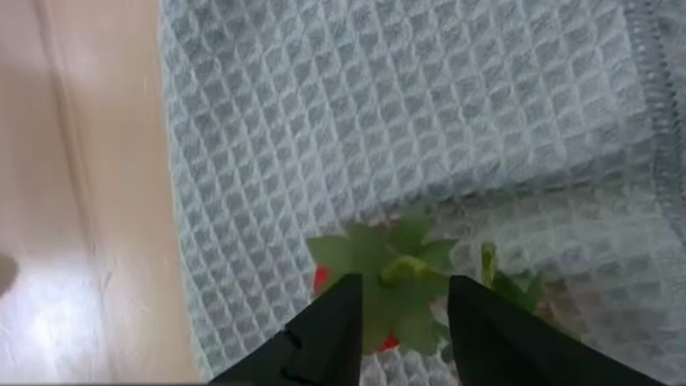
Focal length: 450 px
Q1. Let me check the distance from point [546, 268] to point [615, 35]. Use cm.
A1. Straight line: 6.3 centimetres.

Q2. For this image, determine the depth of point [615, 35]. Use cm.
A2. Roughly 10.8 centimetres from the viewpoint.

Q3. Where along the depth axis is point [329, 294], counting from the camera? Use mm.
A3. Point [329, 294] sits about 90 millimetres away.

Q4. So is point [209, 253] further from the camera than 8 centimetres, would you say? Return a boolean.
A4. True

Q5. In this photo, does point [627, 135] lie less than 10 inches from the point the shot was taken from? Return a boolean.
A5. True

